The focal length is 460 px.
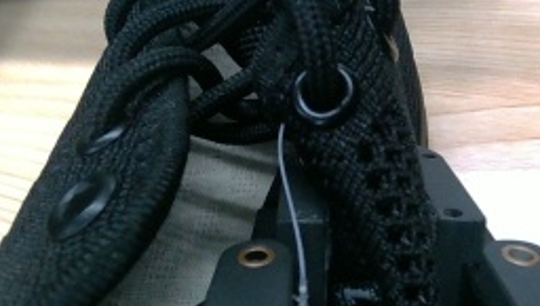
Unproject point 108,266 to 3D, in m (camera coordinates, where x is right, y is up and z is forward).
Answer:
(-0.022, -0.016, 0.067)

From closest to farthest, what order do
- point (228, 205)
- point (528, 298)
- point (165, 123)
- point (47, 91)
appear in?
point (528, 298) → point (165, 123) → point (228, 205) → point (47, 91)

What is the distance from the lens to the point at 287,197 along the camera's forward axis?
0.259ft

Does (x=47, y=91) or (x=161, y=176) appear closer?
(x=161, y=176)

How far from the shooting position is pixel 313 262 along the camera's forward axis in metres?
0.074

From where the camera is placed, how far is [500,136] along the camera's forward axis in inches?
5.85

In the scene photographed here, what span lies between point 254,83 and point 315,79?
1.3 cm

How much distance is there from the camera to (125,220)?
0.070 m

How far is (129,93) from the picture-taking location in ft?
0.280

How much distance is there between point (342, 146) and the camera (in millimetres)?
75

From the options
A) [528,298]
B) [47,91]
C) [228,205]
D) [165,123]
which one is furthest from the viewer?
[47,91]

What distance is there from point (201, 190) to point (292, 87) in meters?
0.086

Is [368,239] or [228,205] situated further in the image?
[228,205]

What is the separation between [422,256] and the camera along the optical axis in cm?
7.1

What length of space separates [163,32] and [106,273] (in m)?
0.048

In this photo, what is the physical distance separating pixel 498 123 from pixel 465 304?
9.6 centimetres

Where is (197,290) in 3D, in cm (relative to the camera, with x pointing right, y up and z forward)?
(-2.1, -4.1, 13.9)

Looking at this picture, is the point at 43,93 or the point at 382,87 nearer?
the point at 382,87

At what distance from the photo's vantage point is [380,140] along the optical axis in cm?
7.5

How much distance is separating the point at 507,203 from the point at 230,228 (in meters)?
0.088

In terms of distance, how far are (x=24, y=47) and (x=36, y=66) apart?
2.6 cm

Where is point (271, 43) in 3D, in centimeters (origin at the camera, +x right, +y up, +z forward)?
(0.0, 1.9, 7.9)

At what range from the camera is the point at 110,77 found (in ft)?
0.285
